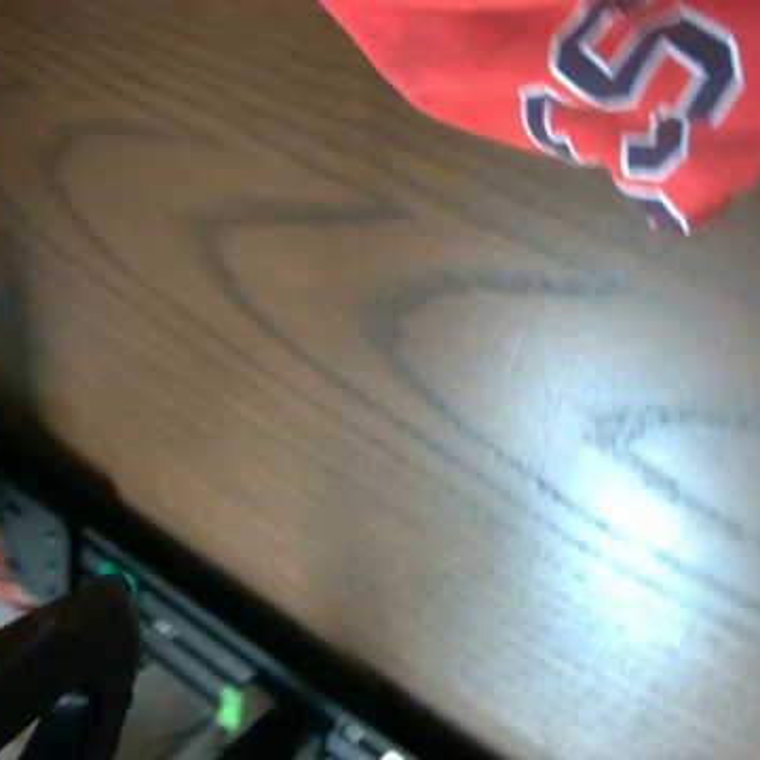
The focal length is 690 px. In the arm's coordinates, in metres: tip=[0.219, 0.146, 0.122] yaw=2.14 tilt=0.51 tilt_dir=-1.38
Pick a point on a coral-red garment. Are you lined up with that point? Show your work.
Coral-red garment: at (672, 91)
Going straight down, the gripper lands at: (677, 394)
Offset right in the picture ≈ -0.001 m
Offset up in the picture ≈ 0.084 m
Picture right, in the arm's axes = (cos(yaw), sin(yaw)) = (cos(2.14), sin(2.14)) = (-0.539, 0.842)
Picture up, in the arm's axes = (-sin(yaw), cos(yaw)) = (-0.842, -0.539)
Move = offset right * picture right + offset up * picture up = -0.001 * (-0.539, 0.842) + 0.084 * (-0.842, -0.539) = (-0.070, -0.046) m
Goal = tip + move = (0.219, 0.146) + (-0.070, -0.046) = (0.149, 0.100) m
Distance to move = sqrt((-0.070)^2 + (-0.046)^2) = 0.084 m
Lined up (within 0.02 m)? 0.084 >= 0.02, so no
